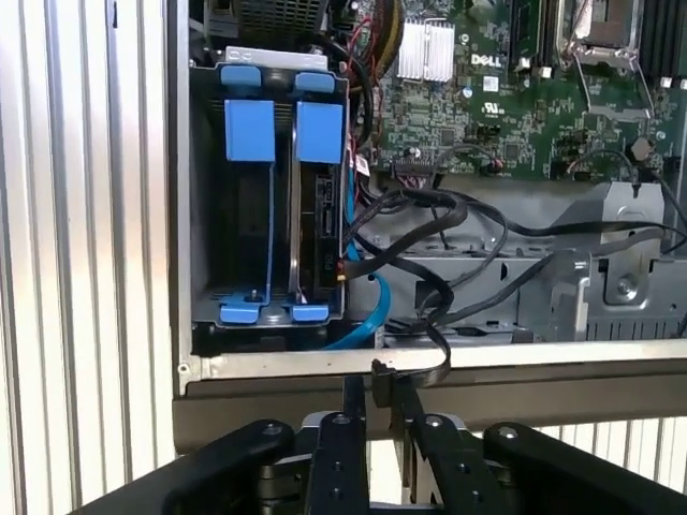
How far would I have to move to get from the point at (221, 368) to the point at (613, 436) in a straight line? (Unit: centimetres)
About 42.3 centimetres

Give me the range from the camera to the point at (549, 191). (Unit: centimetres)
About 37.9 centimetres

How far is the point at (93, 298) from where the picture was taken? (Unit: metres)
About 0.326 metres

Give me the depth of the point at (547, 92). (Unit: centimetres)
About 35.6 centimetres

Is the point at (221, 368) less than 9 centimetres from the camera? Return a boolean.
False

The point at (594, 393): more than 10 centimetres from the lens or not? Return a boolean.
True

